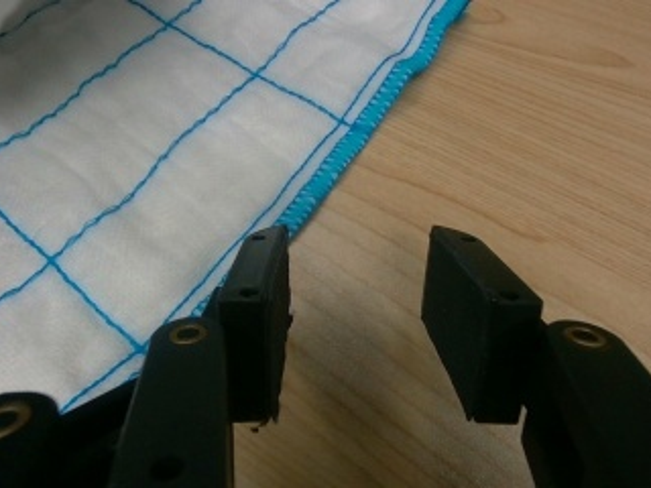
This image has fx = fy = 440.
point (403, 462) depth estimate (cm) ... 10
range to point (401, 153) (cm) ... 15
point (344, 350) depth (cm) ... 11
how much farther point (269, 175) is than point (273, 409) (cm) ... 6
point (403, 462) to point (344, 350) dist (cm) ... 3
